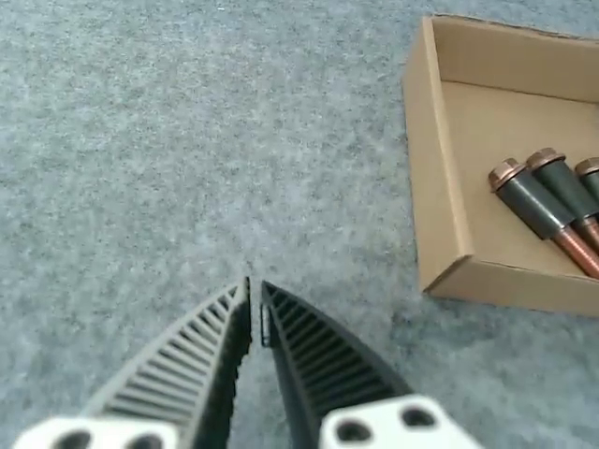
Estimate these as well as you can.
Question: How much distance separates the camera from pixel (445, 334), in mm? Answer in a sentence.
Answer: Seen from the camera, pixel (445, 334) lies at a depth of 183 millimetres.

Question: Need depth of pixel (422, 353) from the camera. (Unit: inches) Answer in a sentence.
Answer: From the viewpoint of this photo, pixel (422, 353) is 7.0 inches away.

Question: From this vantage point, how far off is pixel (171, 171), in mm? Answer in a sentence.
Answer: Pixel (171, 171) appears at a camera distance of 205 millimetres.

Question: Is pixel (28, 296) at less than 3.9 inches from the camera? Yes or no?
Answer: No.

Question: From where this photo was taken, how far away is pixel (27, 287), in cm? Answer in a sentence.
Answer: Pixel (27, 287) is at a depth of 17.2 centimetres.

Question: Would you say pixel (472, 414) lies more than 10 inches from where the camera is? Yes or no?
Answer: No.

